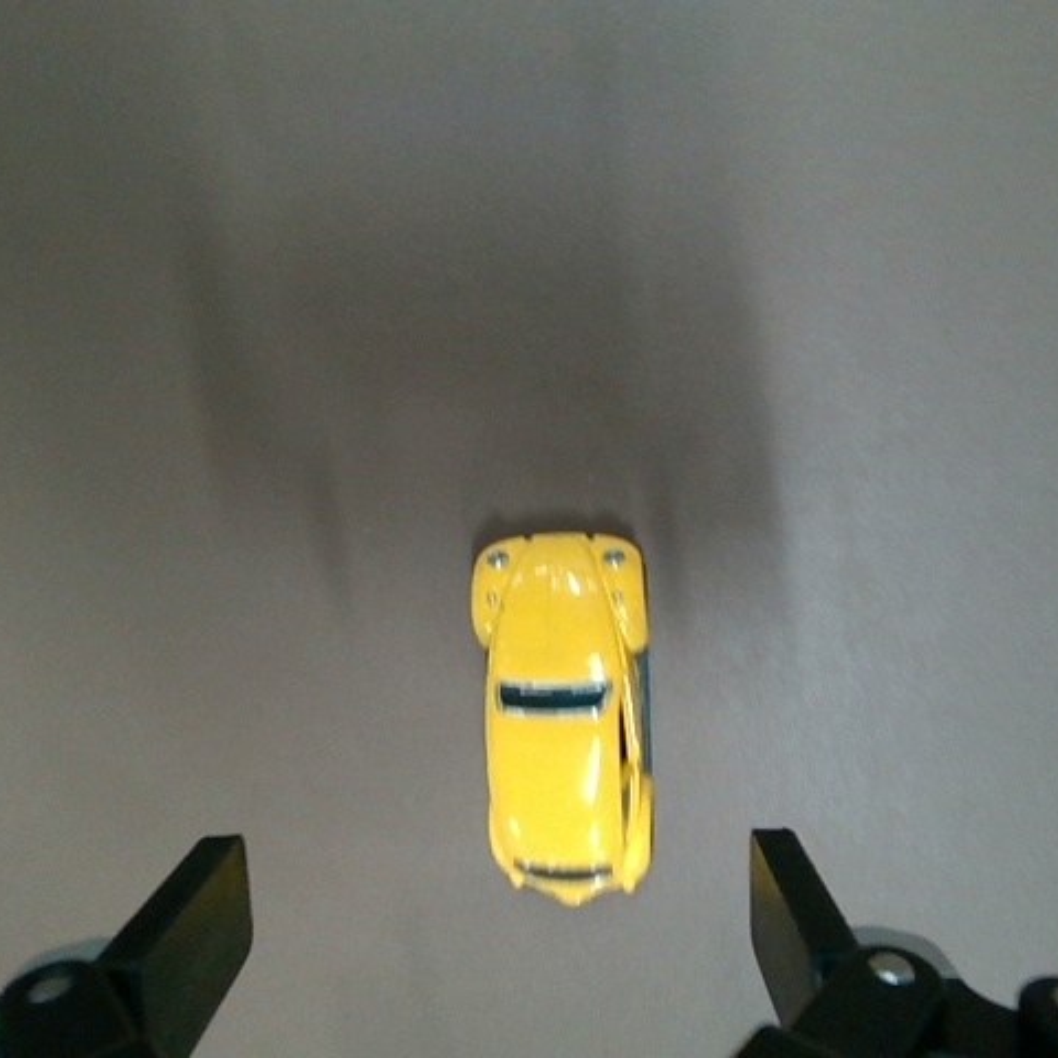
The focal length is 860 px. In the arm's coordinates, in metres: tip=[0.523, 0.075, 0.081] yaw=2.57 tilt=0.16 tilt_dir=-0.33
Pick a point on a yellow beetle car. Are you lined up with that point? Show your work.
Yellow beetle car: at (556, 596)
Spot straight below the gripper: (540, 753)
Offset right in the image ≈ 0.004 m
Offset up in the image ≈ 0.037 m
Image right, in the arm's axes = (cos(yaw), sin(yaw)) = (cos(2.57), sin(2.57)) = (-0.841, 0.541)
Image up, in the arm's axes = (-sin(yaw), cos(yaw)) = (-0.541, -0.841)
Move = offset right × image right + offset up × image up = 0.004 × (-0.841, 0.541) + 0.037 × (-0.541, -0.841) = (-0.023, -0.029) m
Goal = tip + move = (0.523, 0.075) + (-0.023, -0.029) = (0.500, 0.046) m
Distance to move = √((-0.023)² + (-0.029)²) = 0.037 m
Lined up (within 0.02 m)? 0.037 ≥ 0.02, so no
